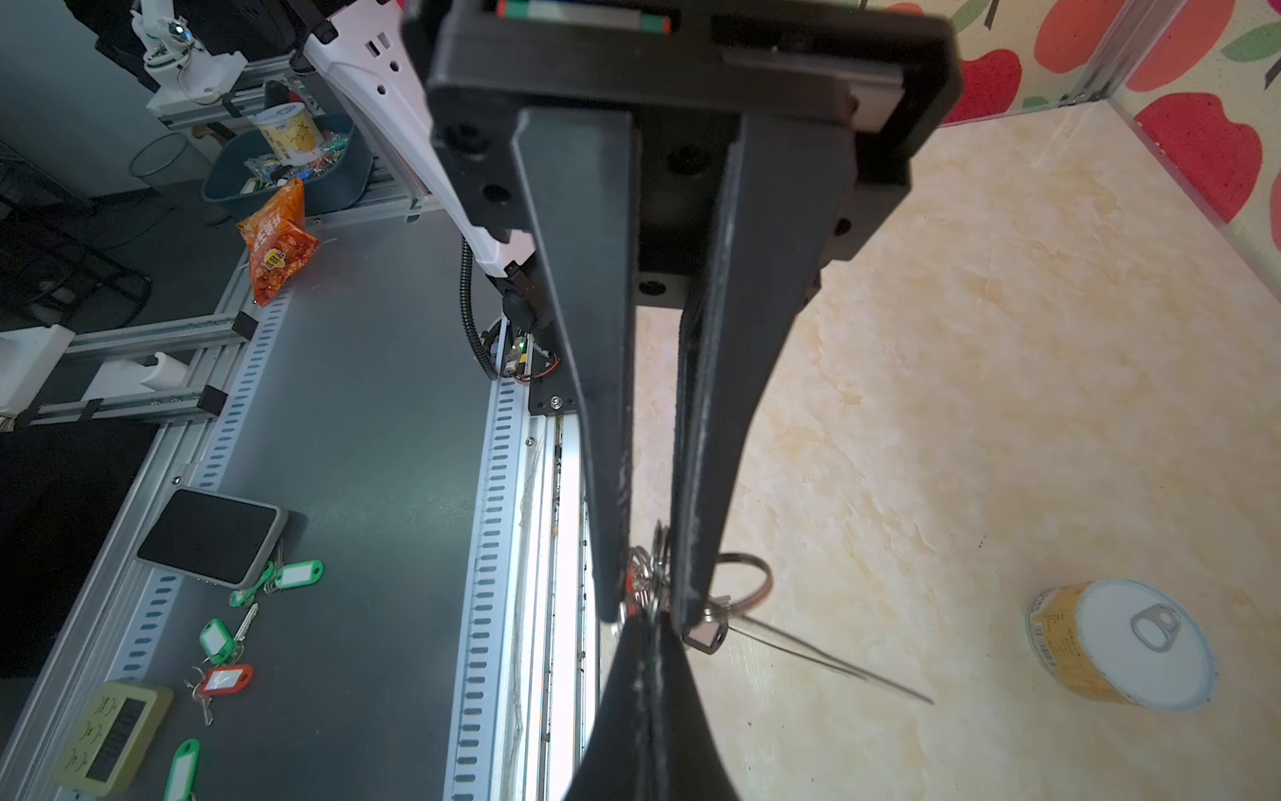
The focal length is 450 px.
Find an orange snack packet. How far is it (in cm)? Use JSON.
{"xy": [282, 245], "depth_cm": 63.8}
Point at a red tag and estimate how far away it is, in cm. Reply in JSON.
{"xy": [224, 679], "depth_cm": 42.7}
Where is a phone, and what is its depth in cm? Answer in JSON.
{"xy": [211, 538], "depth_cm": 48.2}
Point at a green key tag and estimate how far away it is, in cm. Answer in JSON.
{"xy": [184, 777], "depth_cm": 40.1}
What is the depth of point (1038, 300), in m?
0.49
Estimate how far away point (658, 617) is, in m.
0.09
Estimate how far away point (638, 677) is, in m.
0.07
